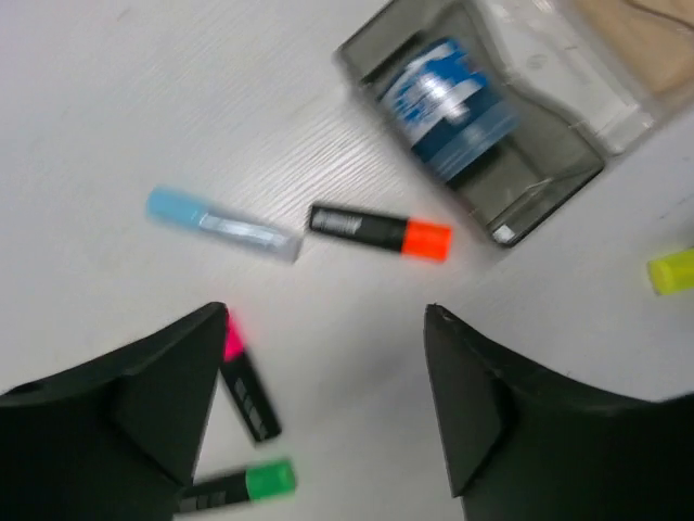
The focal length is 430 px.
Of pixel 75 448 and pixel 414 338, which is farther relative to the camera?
pixel 414 338

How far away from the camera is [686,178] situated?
1.006ft

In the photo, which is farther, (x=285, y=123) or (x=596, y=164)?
(x=285, y=123)

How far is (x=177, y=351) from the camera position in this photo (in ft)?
0.35

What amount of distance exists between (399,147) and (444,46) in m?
0.08

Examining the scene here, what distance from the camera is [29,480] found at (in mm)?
61

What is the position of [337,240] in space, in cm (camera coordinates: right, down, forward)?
(-0.1, -1.8, 32.5)

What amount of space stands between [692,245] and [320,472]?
0.33 meters

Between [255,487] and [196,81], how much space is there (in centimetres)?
31.3

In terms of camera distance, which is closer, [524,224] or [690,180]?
[524,224]

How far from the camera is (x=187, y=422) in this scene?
0.12 m

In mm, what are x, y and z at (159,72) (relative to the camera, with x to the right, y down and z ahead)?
(-139, -150, 328)

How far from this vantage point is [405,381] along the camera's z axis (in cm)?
32.6

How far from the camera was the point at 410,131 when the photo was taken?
272 millimetres

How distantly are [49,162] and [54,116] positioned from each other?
36 mm

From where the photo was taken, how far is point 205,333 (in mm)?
129

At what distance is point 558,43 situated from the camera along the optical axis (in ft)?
1.01

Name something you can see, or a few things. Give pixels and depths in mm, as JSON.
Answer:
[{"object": "light-blue stick", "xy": [222, 223], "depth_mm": 322}]
